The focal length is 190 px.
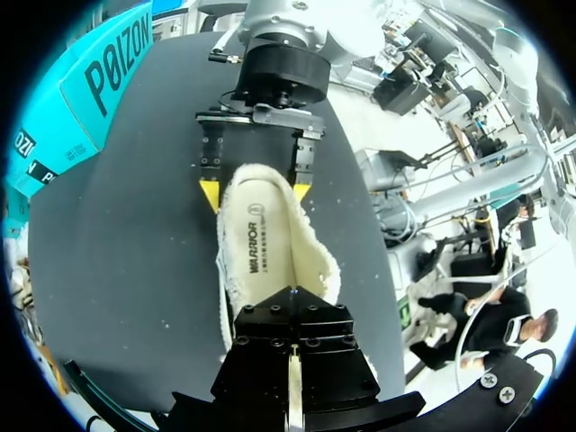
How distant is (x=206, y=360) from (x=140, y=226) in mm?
171

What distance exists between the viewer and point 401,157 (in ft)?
2.947

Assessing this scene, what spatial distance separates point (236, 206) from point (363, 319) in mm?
234

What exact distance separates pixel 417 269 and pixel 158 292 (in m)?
1.133

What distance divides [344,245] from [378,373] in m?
0.251

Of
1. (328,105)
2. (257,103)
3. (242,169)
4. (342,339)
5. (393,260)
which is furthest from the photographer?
(393,260)

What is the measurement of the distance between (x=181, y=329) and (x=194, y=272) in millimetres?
71

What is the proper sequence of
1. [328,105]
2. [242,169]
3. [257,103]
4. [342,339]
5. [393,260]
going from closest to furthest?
[342,339]
[257,103]
[242,169]
[328,105]
[393,260]

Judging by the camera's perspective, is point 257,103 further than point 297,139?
No

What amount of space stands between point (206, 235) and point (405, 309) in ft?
4.422

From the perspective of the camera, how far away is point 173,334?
0.501 feet

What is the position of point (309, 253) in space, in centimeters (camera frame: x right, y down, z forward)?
(1.3, 2.5, 14.6)

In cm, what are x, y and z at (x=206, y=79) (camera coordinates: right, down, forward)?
(-15.3, -25.1, 24.3)

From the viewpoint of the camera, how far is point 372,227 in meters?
0.285

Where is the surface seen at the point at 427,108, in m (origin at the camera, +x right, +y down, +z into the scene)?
(2.623, -2.197, 2.531)

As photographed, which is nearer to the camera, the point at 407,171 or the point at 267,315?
the point at 267,315

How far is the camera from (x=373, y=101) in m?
1.783

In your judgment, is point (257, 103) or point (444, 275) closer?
point (257, 103)

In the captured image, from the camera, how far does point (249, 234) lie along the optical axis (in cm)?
18.3

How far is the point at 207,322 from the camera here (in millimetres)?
172

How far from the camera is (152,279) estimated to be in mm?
160

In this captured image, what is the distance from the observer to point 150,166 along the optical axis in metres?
0.185

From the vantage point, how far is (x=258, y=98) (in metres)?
0.140
